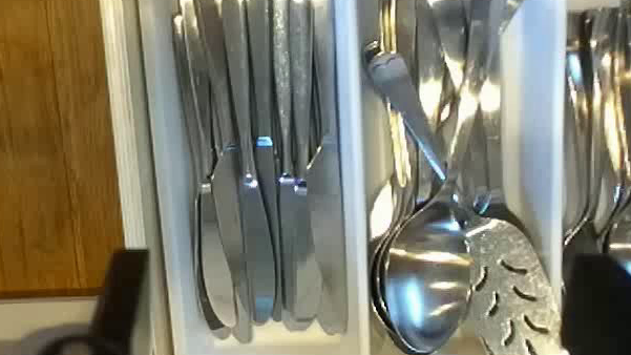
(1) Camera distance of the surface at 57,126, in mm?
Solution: about 1235 mm
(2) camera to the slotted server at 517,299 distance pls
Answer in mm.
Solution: about 498 mm
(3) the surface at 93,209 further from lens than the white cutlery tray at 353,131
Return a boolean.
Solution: true
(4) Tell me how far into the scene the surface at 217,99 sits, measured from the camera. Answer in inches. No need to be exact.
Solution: about 19 in
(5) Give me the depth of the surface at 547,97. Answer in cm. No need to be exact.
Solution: about 48 cm
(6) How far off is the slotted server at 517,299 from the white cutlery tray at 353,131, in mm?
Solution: about 147 mm
